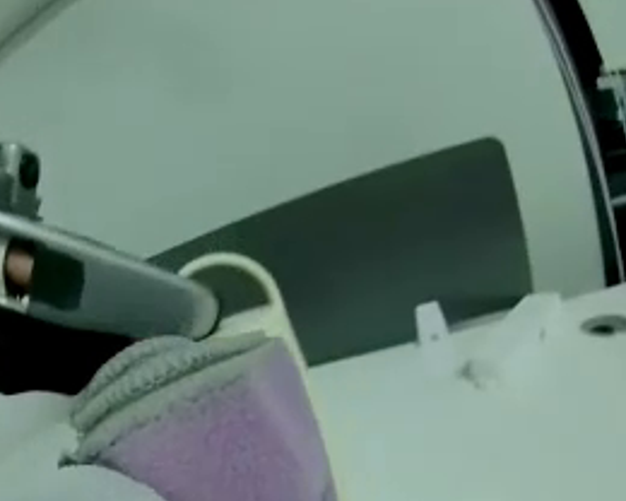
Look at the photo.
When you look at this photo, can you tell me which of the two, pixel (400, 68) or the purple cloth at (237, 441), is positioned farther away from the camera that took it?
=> pixel (400, 68)
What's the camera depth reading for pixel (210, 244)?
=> 55.0 cm
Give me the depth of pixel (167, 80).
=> 74.0 cm
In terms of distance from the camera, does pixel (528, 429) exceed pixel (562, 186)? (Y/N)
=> N
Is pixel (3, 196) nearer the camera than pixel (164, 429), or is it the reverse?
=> pixel (164, 429)
